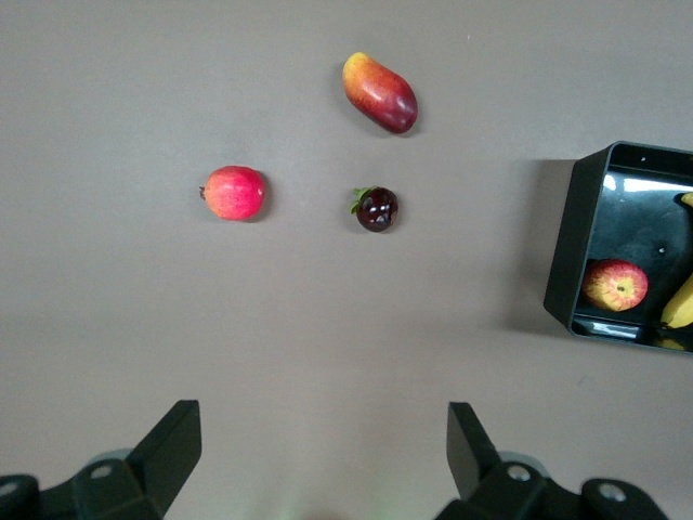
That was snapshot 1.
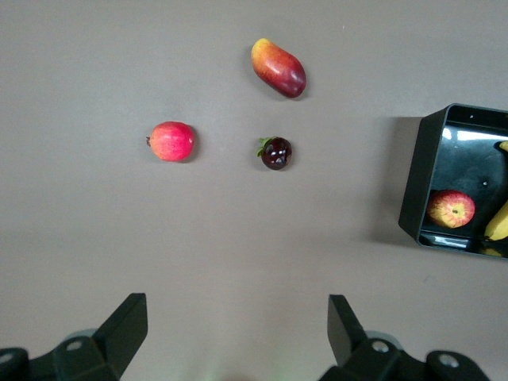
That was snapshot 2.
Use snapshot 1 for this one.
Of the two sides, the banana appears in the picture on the right.
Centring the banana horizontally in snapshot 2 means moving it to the left.
